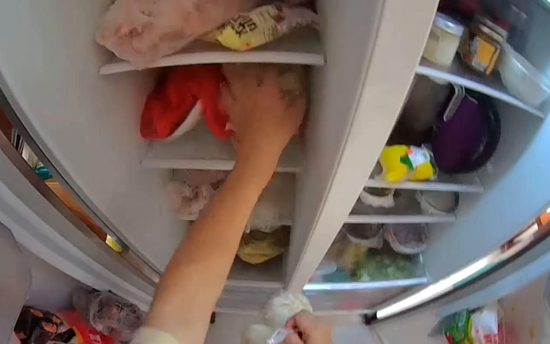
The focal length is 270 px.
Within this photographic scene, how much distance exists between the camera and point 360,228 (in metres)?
0.841

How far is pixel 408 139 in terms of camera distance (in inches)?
21.43

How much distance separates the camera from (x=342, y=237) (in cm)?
92.1

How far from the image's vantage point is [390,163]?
0.499 metres

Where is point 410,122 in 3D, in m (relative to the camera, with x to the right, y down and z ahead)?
(0.291, -0.110, 0.515)

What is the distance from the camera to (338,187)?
0.289 m

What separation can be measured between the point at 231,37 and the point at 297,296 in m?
0.432

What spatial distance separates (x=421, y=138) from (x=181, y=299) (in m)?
0.569

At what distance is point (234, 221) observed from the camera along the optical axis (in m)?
0.294

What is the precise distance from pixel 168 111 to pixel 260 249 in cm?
43.7

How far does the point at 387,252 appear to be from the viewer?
2.809 ft

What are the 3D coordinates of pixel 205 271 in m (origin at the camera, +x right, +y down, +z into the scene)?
(-0.072, 0.103, 0.258)

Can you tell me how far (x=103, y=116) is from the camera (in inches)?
13.23

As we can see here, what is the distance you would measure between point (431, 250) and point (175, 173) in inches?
31.21

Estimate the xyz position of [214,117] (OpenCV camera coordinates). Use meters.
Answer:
(-0.094, -0.087, 0.406)

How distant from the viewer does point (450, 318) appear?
54.1 cm
